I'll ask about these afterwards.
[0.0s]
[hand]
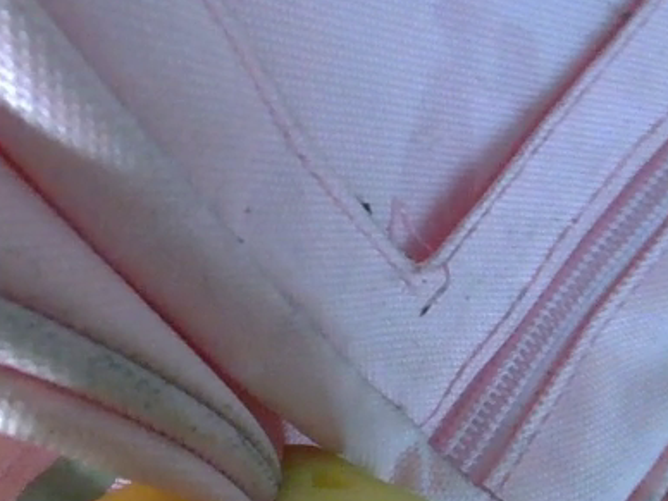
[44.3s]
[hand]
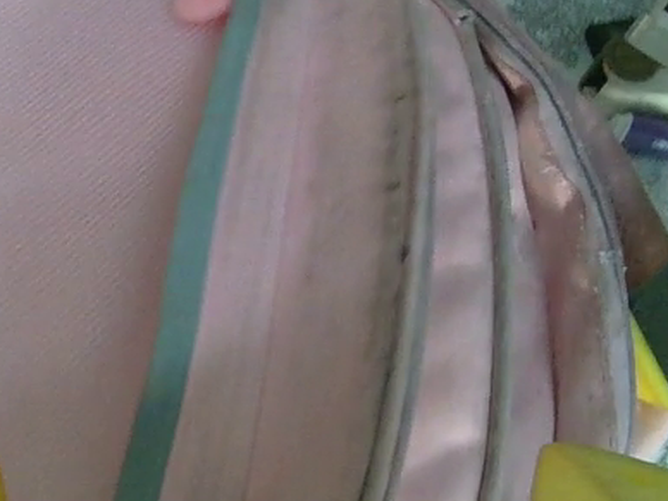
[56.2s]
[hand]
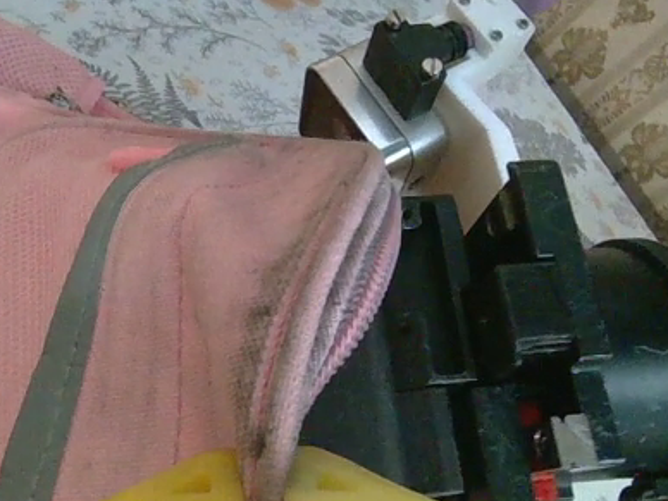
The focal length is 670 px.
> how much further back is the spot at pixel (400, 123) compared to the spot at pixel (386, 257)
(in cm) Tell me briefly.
Approximately 7.5 cm.
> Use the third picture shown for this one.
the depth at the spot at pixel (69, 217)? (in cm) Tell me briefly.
20.6 cm from the camera.
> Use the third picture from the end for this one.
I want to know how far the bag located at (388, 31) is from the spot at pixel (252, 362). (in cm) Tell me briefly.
They're about 4.6 cm apart.
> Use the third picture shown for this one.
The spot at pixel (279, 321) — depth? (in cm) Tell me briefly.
Close to 9.5 cm.
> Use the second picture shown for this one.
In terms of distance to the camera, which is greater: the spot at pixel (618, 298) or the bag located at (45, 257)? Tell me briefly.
The spot at pixel (618, 298) is the farther one.
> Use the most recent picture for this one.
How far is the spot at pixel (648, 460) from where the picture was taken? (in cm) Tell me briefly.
Approximately 15.4 cm.
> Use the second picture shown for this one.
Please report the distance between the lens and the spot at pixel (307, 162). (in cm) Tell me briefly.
Estimated at 17.2 cm.
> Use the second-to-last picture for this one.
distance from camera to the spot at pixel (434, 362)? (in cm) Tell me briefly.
Depth: 16.9 cm.
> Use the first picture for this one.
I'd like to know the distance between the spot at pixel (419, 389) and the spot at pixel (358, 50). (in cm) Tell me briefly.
roughly 4.6 cm
